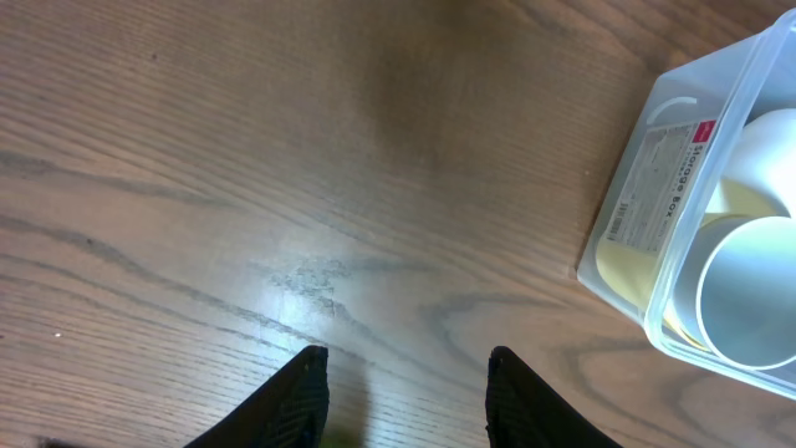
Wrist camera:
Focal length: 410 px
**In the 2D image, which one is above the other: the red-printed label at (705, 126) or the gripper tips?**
the red-printed label at (705, 126)

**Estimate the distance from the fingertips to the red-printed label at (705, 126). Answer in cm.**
~20.1 centimeters

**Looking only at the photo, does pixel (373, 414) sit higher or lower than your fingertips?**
lower

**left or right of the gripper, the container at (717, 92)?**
right

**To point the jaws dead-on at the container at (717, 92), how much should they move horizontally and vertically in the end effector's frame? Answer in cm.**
right 15.9 centimeters, then up 4.5 centimeters

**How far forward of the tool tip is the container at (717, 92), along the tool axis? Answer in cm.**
~14.0 centimeters

